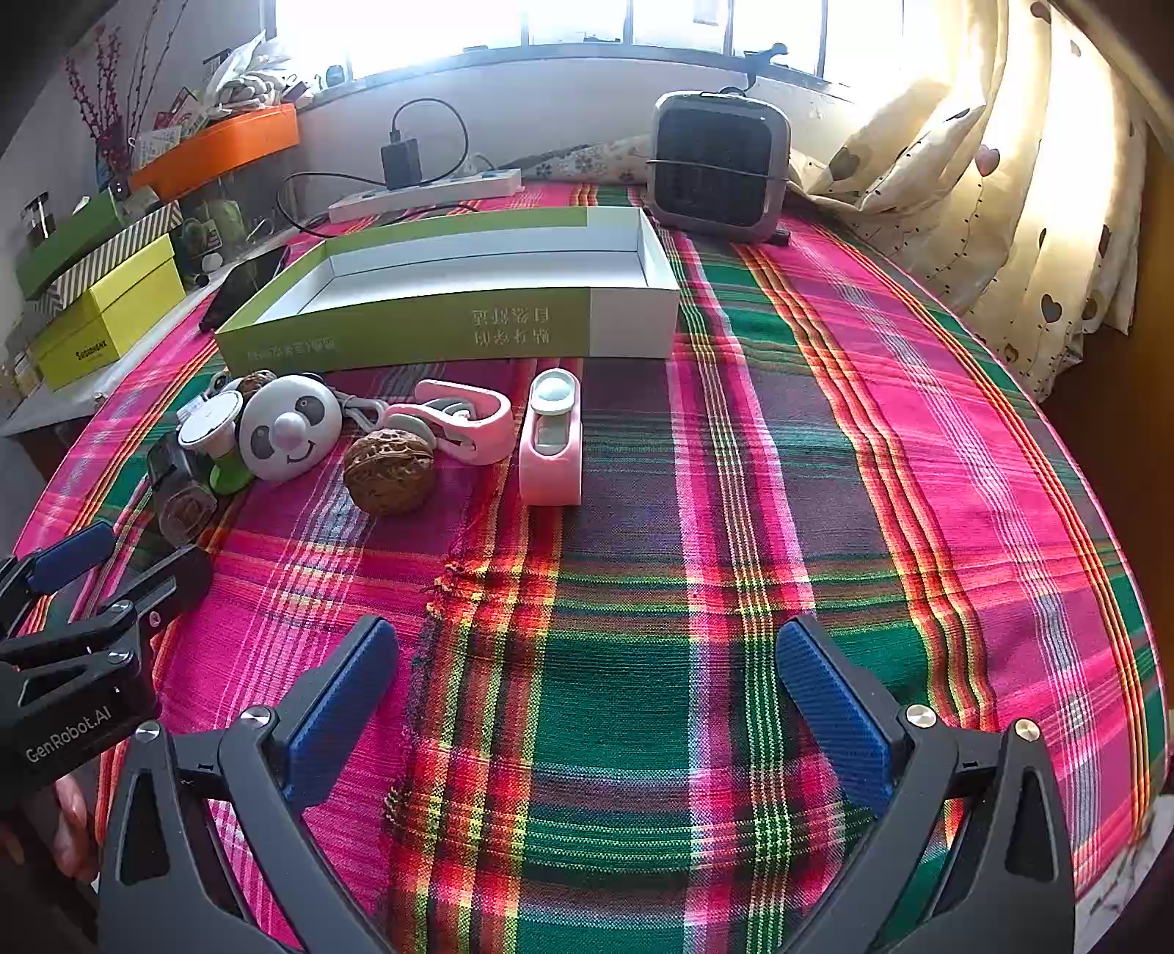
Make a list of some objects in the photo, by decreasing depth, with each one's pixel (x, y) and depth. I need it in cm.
- white power strip: [491, 183], 43.8 cm
- black power adapter: [400, 158], 42.0 cm
- black smartphone: [247, 277], 31.3 cm
- green cardboard box: [582, 281], 25.4 cm
- pink plastic device: [477, 425], 14.3 cm
- white panda toy: [291, 423], 14.3 cm
- pink plastic device: [550, 450], 13.2 cm

